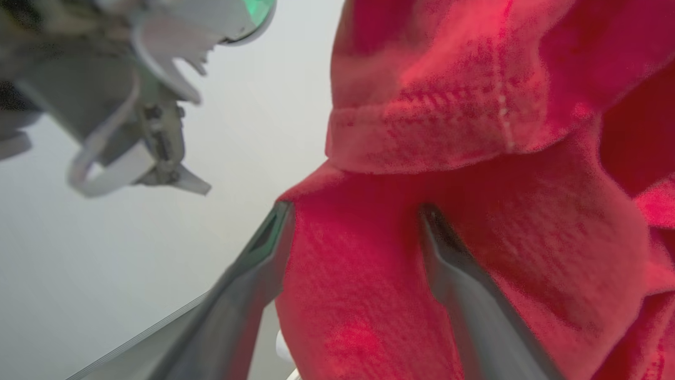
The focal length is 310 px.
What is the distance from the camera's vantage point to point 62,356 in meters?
0.458

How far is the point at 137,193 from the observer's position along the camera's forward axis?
445 mm

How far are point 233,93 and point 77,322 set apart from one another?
1.371 feet

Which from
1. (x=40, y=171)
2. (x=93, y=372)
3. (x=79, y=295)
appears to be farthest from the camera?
(x=93, y=372)

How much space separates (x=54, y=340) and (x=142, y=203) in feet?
0.792

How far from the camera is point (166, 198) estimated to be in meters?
0.475

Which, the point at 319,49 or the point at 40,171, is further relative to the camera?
the point at 319,49

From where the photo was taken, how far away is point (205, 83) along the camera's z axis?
0.445 metres

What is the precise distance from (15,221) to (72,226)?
0.224 ft

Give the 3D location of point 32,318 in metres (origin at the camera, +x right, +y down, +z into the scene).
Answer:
(-0.432, 0.182, 0.423)

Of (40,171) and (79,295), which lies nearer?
(40,171)

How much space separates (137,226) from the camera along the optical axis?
18.18 inches

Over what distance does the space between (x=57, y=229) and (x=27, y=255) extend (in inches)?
2.23

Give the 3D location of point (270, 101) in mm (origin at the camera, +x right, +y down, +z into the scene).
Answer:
(-115, -152, 528)

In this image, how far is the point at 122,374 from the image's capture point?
0.526 meters

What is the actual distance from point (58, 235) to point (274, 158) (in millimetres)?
330

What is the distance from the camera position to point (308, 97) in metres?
0.577

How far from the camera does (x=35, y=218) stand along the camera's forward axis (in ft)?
1.266

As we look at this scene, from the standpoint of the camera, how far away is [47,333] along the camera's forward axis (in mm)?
437

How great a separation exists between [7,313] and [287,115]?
0.506 metres

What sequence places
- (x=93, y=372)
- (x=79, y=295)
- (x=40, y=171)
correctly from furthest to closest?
(x=93, y=372)
(x=79, y=295)
(x=40, y=171)

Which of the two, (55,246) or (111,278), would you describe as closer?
(55,246)

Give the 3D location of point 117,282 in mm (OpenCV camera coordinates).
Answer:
(-340, 143, 474)
